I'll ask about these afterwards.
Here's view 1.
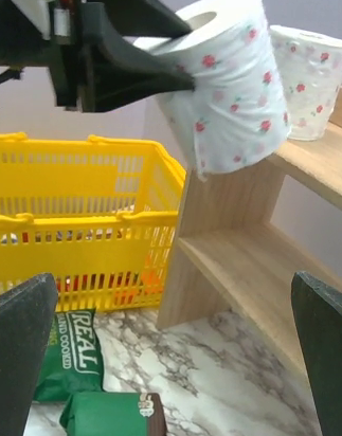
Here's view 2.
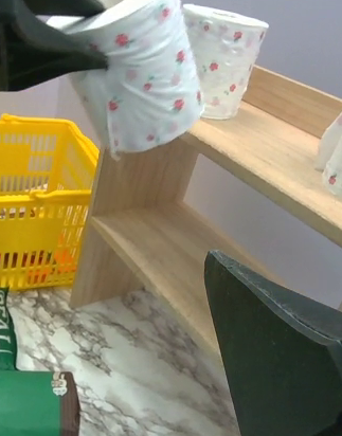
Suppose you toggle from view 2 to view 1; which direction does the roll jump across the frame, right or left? right
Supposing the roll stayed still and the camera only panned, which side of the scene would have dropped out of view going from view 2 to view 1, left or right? right
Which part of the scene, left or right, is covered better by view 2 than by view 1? right
